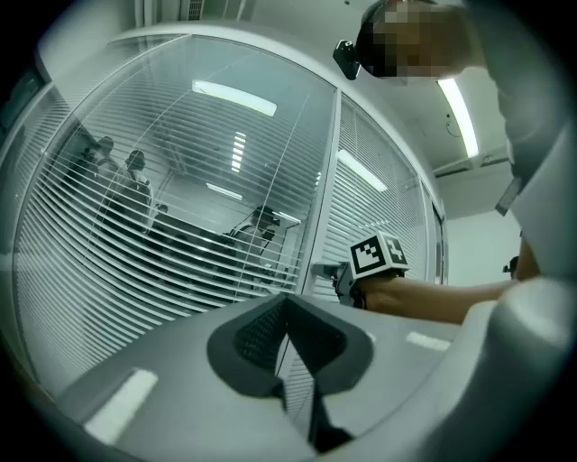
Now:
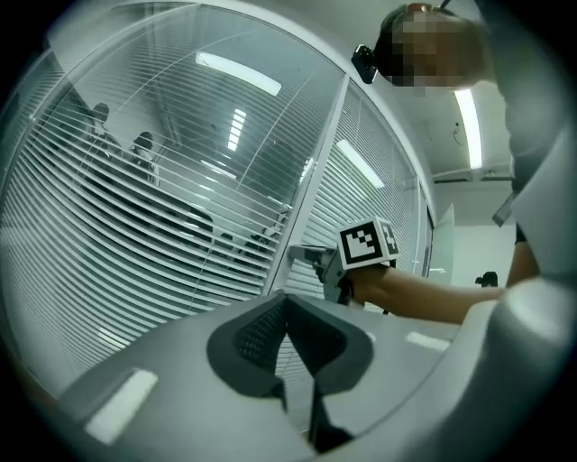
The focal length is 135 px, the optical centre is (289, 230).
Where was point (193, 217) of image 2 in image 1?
[206, 240]
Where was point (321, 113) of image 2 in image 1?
[318, 125]
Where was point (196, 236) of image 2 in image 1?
[211, 259]
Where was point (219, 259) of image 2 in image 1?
[234, 279]
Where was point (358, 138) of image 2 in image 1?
[357, 148]
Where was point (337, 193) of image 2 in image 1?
[342, 202]
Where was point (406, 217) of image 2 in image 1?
[411, 216]
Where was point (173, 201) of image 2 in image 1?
[185, 226]
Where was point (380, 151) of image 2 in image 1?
[378, 154]
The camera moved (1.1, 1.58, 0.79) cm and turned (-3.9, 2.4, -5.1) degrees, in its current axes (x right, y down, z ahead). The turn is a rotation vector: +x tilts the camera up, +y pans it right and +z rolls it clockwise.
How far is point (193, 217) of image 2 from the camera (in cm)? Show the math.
Match in image 1: (206, 240)
Lens distortion: too large to triangulate
Depth by eye ≈ 24.7 cm
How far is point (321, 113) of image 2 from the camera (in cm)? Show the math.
Match in image 1: (318, 125)
Lens distortion: too large to triangulate
Depth by eye ≈ 42.1 cm
